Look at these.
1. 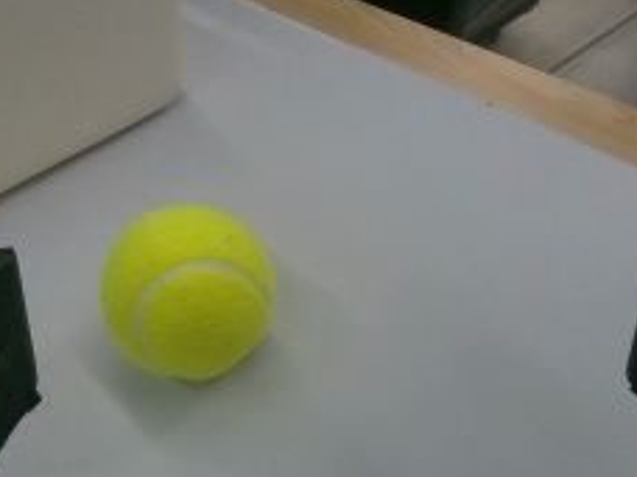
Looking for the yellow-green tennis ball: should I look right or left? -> Left
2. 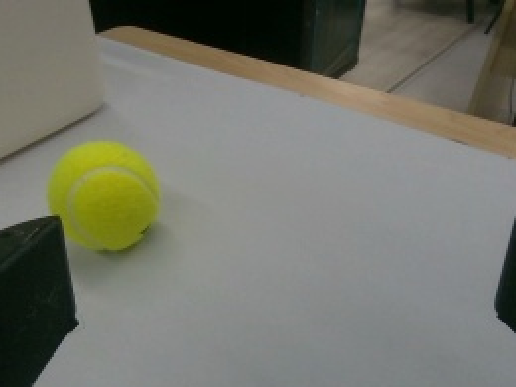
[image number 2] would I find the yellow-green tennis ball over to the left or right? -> Left
